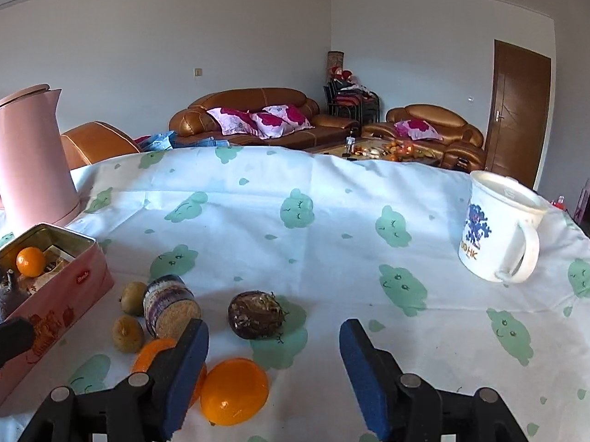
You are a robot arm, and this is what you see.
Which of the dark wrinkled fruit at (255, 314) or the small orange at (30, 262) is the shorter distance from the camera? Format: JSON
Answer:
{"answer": "dark wrinkled fruit"}
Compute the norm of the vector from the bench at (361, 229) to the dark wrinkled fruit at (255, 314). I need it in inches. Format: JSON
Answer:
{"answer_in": 7.5}
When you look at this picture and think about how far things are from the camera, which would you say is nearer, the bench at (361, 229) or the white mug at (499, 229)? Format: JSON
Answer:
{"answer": "white mug"}
